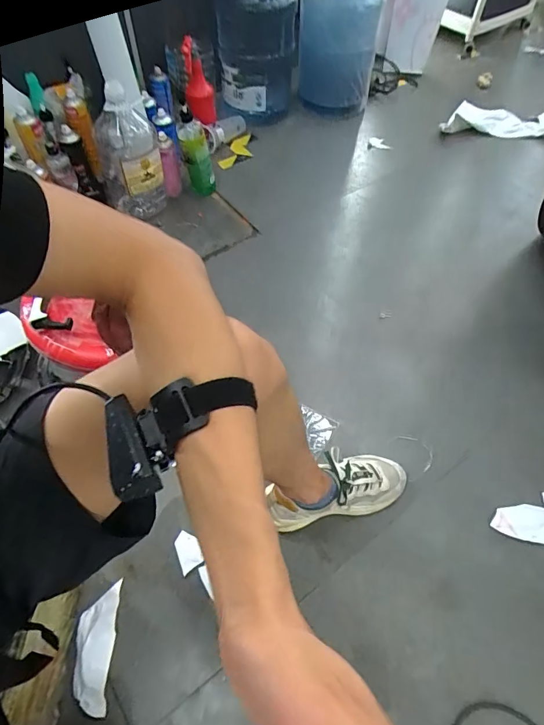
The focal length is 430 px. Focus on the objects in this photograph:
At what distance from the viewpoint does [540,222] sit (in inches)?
44.30

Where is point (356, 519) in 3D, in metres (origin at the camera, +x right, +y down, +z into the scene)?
(0.155, 0.290, 0.783)

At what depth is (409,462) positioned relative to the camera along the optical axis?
847 mm

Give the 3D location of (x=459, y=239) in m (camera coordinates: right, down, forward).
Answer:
(0.530, -0.348, 1.202)

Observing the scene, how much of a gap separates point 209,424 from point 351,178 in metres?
1.336

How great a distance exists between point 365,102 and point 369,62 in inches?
4.95

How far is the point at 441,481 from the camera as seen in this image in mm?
822

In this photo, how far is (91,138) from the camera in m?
1.157

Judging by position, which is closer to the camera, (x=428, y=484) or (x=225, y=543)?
(x=225, y=543)

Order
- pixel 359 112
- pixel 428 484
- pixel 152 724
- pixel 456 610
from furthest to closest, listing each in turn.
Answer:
1. pixel 359 112
2. pixel 428 484
3. pixel 456 610
4. pixel 152 724

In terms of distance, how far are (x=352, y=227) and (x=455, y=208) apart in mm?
302

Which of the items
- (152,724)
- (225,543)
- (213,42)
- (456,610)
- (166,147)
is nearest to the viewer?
(225,543)

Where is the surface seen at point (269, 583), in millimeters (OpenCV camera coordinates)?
(-1, 118, 227)

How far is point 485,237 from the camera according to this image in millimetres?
1207

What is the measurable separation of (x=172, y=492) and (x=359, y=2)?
1392 mm

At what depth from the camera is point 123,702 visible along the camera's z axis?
0.635 m

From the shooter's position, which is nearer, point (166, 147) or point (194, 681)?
point (194, 681)

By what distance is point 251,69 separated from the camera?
1313mm

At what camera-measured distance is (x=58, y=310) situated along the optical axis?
2.712ft

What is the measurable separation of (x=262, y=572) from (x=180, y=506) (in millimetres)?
617

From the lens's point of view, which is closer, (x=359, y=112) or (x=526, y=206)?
(x=526, y=206)

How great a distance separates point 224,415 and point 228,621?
11.5 cm

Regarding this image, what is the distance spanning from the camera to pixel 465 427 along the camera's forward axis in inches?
34.72
